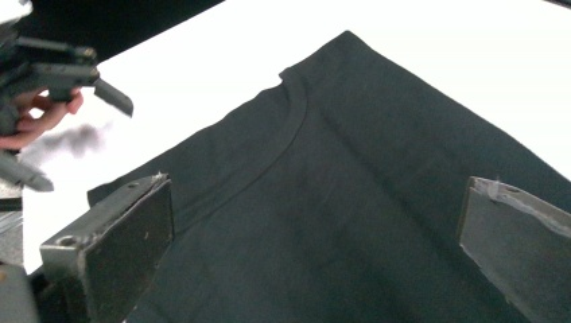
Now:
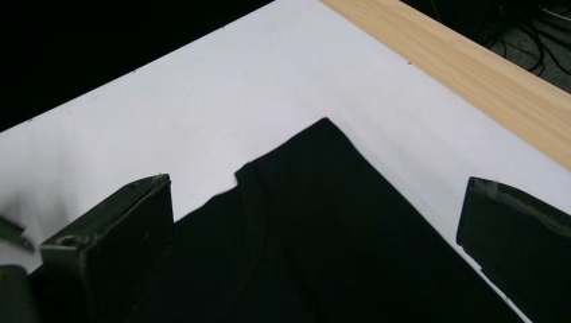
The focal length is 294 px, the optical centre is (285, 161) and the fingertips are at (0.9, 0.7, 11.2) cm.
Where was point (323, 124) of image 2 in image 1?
[346, 37]
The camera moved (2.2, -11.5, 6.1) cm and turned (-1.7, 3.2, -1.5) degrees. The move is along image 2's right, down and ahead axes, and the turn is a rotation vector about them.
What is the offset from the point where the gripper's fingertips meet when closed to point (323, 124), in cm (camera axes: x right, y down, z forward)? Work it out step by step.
In image 1: (346, 37)
Lens distortion: small
Without the rotation = (346, 37) rotated by (1.7, -3.2, 1.5) degrees = (333, 29)
Parallax in y = 29 - 124 = -95 px
Pixels from centre = 29 - 161 = -132 px
Depth = (focal length * move down - pixels from centre * move ahead) / parallax = (294 * (-11.5) - (-132) * 6.1) / (-95) = (-3381 - (-805.2)) / (-95) = -2575.8 / (-95) = 27.1 cm
Right of the camera = (x - centre x) * depth / focal length = (323 - 285) * 27.1 / 294 = 3.5 cm
Down from the camera = (y - centre y) * depth / focal length = (124 - 161) * 27.1 / 294 = -3.4 cm
From the fingertips = (right, down, depth) - fingertips = (3.5, -3.4, 27.1) - (0.9, 0.7, 11.2) = (2.6, -4.1, 15.9) cm
Between the fingers? no
